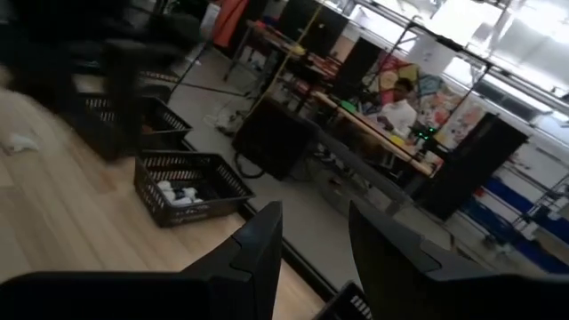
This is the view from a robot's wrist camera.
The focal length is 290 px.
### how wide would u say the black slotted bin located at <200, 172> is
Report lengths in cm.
16.5

